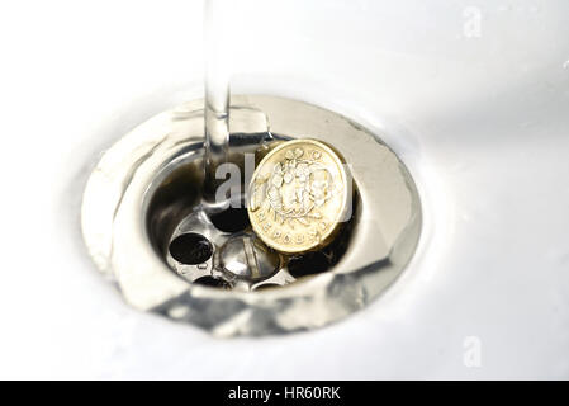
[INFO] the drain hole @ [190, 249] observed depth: 23cm
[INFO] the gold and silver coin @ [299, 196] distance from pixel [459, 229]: 3cm
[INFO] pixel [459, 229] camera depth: 22cm
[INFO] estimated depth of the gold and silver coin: 23cm
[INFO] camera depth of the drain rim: 20cm
